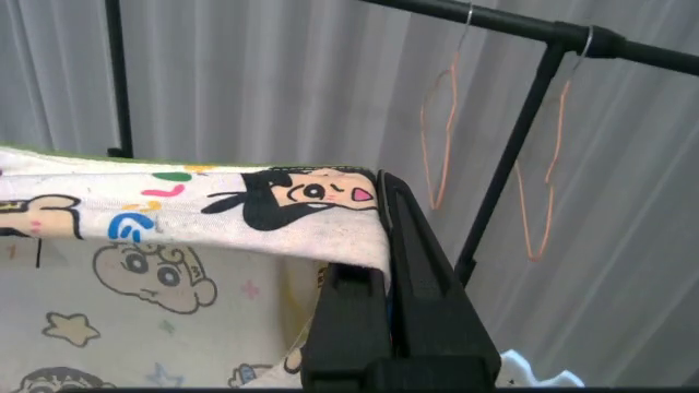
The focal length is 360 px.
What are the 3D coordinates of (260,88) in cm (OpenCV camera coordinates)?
(-29.3, -36.7, 120.7)

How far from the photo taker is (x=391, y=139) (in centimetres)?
116.8

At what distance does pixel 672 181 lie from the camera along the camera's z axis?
1.011m

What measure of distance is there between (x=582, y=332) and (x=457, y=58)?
3.542 ft

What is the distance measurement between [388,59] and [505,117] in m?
0.393

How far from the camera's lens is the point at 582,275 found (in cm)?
117.9

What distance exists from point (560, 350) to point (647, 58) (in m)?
1.246

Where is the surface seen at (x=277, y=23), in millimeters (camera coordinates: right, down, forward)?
(-215, -544, 1107)

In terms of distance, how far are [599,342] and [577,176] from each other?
2.178 ft

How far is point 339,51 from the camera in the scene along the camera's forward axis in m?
1.099

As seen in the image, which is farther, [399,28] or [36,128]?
[36,128]

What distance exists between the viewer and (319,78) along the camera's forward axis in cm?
114.3

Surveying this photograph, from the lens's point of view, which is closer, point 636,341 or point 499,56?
point 499,56

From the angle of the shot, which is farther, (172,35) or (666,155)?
(172,35)

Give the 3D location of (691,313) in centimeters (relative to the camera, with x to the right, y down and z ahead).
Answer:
(113.8, 38.8, 114.3)

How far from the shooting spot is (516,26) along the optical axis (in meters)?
0.472

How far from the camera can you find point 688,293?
111.9 cm

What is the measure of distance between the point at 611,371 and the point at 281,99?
1577 millimetres

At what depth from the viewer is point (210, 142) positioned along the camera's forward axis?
1344 mm

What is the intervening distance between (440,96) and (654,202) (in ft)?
2.347

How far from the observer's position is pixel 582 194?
3.544 feet
